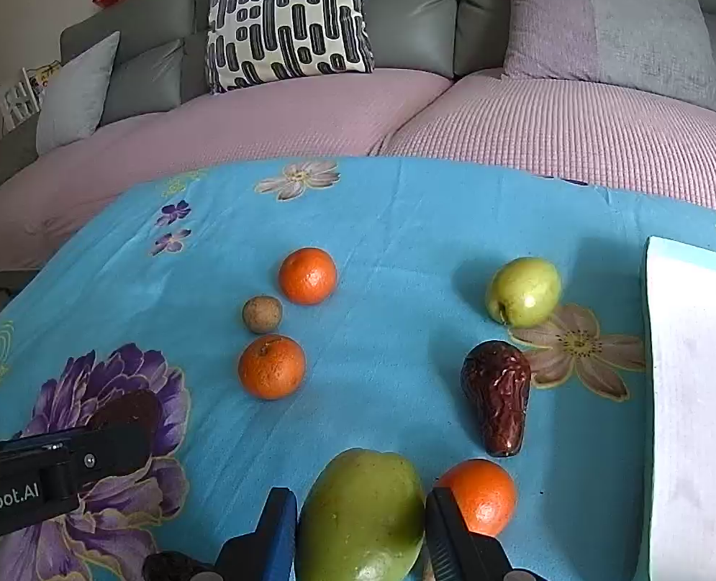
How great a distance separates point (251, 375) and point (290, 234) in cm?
16.5

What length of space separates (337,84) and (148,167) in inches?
14.43

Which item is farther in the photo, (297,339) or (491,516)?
(297,339)

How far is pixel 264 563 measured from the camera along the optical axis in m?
0.077

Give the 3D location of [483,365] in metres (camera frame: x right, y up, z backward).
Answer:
(0.058, -0.033, -0.195)

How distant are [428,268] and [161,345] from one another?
7.51 inches

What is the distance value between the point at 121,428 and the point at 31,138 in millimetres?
1785

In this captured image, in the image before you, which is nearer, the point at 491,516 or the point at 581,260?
the point at 491,516

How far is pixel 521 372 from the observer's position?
0.187 metres

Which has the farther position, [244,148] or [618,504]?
[244,148]

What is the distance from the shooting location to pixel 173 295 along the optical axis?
1.076 ft

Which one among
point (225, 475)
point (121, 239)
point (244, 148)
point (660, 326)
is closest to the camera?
point (225, 475)

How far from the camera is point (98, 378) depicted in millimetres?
269

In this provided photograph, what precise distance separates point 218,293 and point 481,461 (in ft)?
0.760

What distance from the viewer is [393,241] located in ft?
1.075

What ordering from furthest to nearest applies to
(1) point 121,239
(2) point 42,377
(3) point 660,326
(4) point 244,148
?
(4) point 244,148, (1) point 121,239, (2) point 42,377, (3) point 660,326

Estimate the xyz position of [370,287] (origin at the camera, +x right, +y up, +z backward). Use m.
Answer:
(0.008, 0.002, -0.292)

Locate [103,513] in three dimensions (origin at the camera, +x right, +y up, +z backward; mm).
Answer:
(-140, -113, -188)

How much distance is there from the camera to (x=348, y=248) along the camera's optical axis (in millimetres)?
331

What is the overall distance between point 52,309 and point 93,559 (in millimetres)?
274

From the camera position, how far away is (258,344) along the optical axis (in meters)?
0.231

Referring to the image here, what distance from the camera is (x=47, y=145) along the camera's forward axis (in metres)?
1.228

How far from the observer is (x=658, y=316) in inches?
8.89
